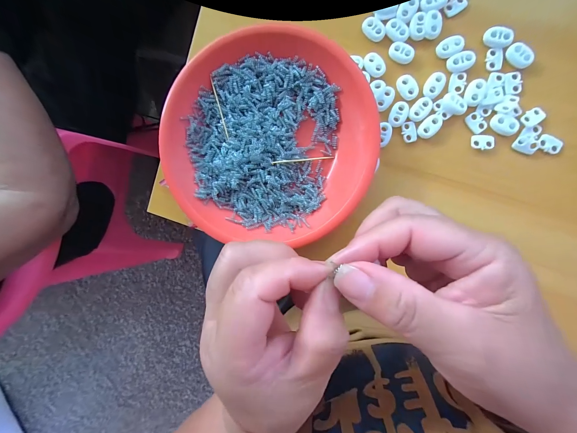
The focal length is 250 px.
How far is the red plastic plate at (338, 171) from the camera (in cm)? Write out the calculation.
Endpoints: (269, 23), (268, 240)
Actual span ≈ 20.1 cm
Span in the image = √((269 - 268)² + (240 - 23)²) = 217 px
Distance = focal length · actual span / span in the image = 250 · 20.1 / 217 = 23.2 cm
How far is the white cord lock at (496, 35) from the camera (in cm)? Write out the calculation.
Endpoints: (482, 37), (514, 37)
Actual span ≈ 2.7 cm
Span in the image = 514 - 482 = 32 px
Distance = focal length · actual span / span in the image = 250 · 2.7 / 32 = 21.1 cm
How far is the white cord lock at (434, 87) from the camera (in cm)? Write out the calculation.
Endpoints: (442, 72), (427, 97)
Actual span ≈ 2.6 cm
Span in the image = √((442 - 427)² + (97 - 72)²) = 29 px
Distance = focal length · actual span / span in the image = 250 · 2.6 / 29 = 22.4 cm
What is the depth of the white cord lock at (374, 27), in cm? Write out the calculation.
Endpoints: (373, 16), (373, 41)
Actual span ≈ 2.3 cm
Span in the image = 41 - 16 = 25 px
Distance = focal length · actual span / span in the image = 250 · 2.3 / 25 = 23.0 cm
